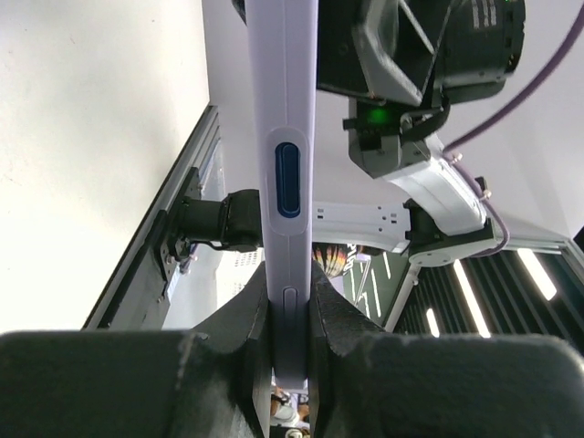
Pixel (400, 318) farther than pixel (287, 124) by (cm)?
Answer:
522.6
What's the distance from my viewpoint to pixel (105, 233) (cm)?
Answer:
33.6
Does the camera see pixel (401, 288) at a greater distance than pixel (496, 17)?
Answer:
yes
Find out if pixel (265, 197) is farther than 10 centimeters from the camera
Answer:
no
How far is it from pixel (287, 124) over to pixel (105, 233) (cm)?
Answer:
32.0
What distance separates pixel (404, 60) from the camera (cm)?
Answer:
16.0
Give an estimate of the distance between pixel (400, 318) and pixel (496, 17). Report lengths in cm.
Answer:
549.2
